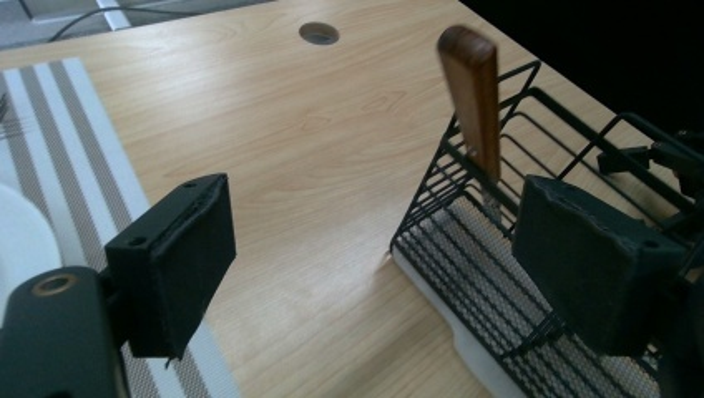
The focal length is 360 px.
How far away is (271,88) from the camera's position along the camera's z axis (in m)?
0.369

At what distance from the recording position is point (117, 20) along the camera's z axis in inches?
54.05

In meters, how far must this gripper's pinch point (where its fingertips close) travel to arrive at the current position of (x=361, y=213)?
0.186

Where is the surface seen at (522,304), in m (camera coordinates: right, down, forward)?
(0.124, 0.077, 0.262)

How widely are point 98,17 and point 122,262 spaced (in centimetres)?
182.6

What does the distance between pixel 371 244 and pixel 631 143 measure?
0.340 meters

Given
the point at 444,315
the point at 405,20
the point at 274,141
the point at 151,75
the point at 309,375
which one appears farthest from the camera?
the point at 405,20

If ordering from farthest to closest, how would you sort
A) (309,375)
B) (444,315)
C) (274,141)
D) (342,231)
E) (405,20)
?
(405,20), (274,141), (342,231), (444,315), (309,375)

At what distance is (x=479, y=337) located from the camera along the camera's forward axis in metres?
0.240

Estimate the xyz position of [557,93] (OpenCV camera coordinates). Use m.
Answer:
(0.253, -0.131, 0.442)

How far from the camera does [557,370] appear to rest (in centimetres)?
23.6

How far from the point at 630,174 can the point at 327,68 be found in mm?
341

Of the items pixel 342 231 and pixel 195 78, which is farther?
pixel 195 78

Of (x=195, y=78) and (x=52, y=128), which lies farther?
(x=195, y=78)

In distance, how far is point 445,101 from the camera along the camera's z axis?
0.400m

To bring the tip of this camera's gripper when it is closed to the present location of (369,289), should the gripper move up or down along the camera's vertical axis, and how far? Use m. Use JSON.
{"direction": "down", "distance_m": 0.063}

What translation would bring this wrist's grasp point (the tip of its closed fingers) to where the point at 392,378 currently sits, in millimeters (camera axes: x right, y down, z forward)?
(16, 112, 116)

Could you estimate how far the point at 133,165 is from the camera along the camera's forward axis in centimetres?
29.1

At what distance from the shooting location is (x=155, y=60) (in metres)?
0.368

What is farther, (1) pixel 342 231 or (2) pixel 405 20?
(2) pixel 405 20

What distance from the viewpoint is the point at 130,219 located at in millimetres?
262

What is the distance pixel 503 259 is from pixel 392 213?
95 mm

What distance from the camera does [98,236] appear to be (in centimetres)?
25.1

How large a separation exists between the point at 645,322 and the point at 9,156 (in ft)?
1.273

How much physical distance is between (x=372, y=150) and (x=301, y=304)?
0.160m

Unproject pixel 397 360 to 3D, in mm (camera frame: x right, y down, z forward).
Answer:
(30, 105, 234)

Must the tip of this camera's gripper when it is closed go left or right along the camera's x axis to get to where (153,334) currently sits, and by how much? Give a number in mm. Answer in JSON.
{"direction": "left", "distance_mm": 47}
